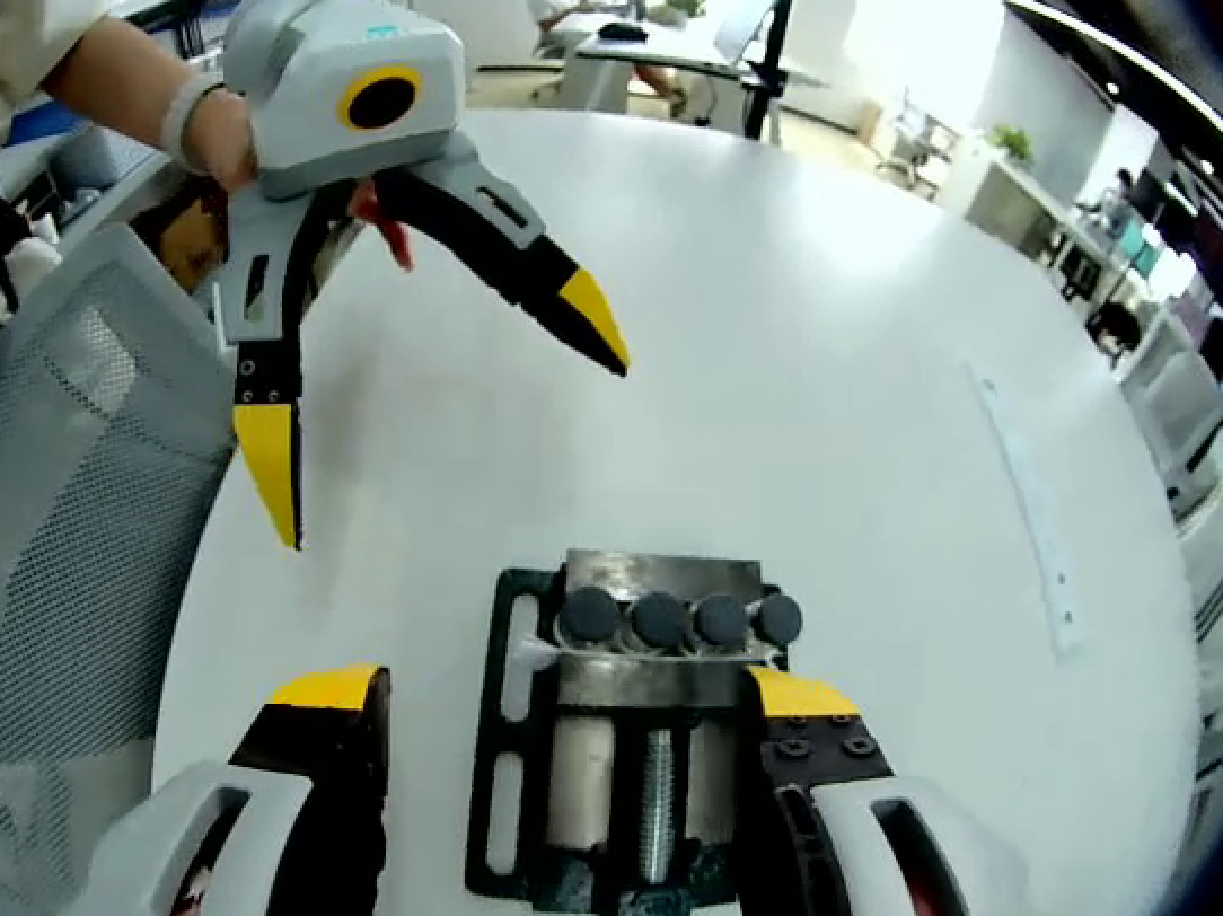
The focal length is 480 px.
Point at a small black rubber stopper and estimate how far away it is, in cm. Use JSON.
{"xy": [779, 617], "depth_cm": 14.6}
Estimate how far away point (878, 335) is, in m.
0.336
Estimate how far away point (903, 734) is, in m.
0.167
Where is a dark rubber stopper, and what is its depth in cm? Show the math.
Location: (587, 619)
Endpoints: (560, 614), (619, 614)
Span in the image = 619 - 560 = 59 px
True span ≈ 1.9 cm
Depth = focal length × true span / span in the image = 480 × 1.9 / 59 = 15.5 cm
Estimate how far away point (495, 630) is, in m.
0.201
